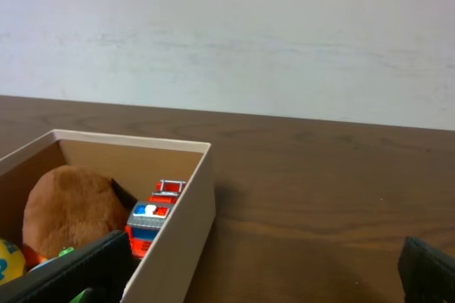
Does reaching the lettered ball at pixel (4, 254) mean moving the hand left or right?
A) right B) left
B)

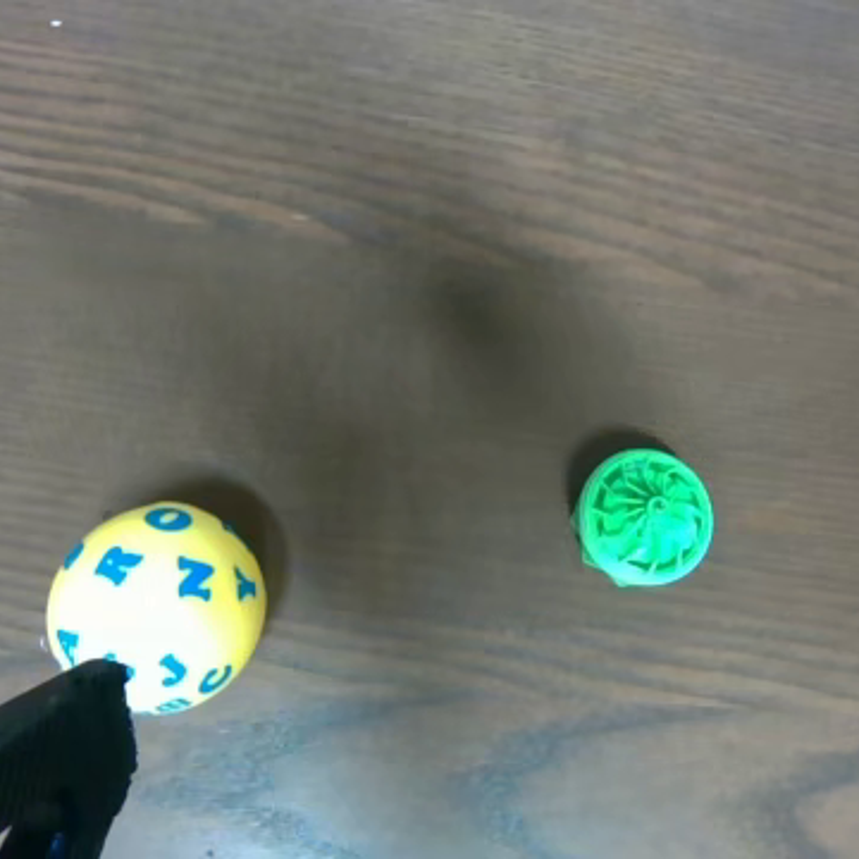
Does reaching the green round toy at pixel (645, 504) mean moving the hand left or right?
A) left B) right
B)

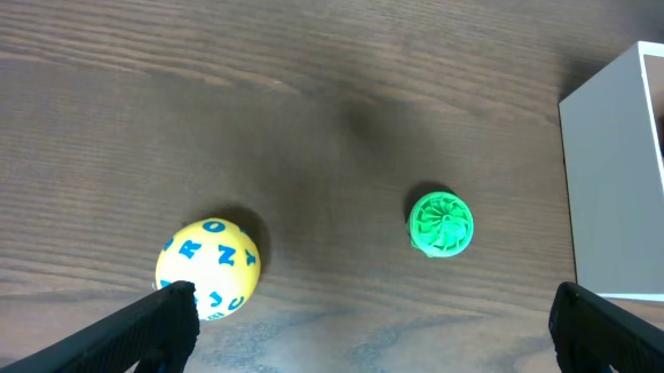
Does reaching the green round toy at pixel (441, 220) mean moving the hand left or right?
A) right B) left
A)

